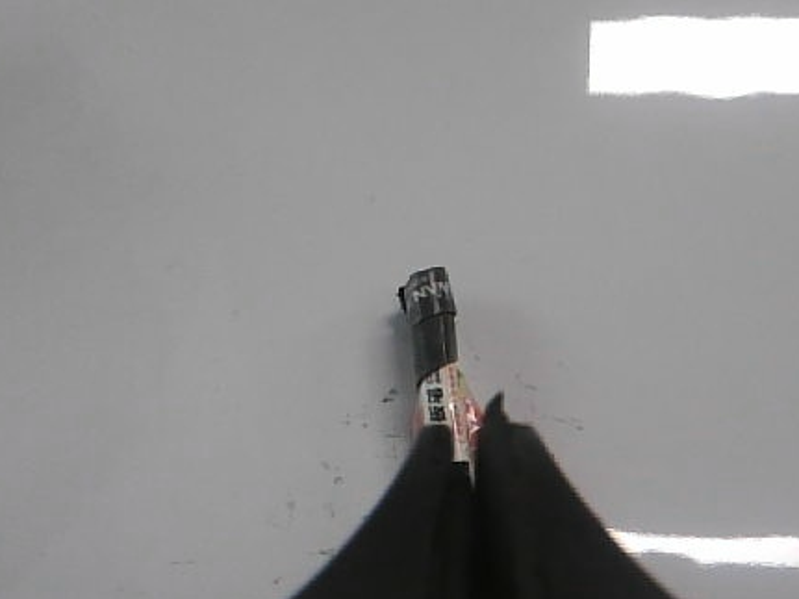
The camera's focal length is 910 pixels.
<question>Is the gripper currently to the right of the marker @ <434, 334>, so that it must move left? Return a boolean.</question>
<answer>true</answer>
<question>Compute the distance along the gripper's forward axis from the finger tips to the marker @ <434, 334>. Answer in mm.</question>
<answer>233 mm</answer>
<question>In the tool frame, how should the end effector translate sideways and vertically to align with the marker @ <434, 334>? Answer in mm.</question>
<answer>15 mm left; 71 mm down</answer>
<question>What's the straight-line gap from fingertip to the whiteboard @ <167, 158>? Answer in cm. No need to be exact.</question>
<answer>33 cm</answer>
